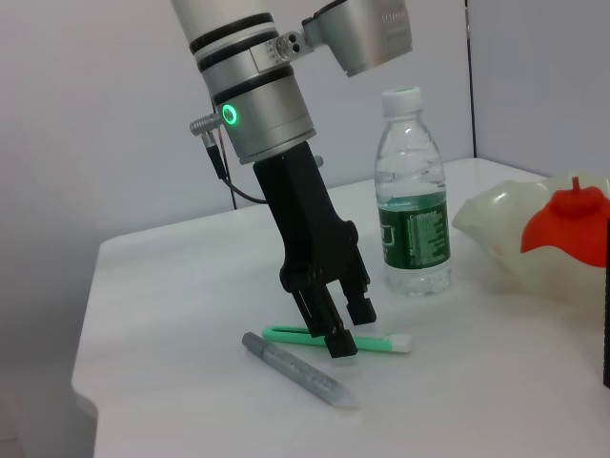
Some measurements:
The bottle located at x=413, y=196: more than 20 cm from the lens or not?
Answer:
Yes
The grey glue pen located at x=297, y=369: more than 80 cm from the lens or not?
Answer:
No
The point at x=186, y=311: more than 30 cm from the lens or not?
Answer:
Yes
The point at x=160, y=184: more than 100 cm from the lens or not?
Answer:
No
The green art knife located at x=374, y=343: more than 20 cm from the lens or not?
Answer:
Yes
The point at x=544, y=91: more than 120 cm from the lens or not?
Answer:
No
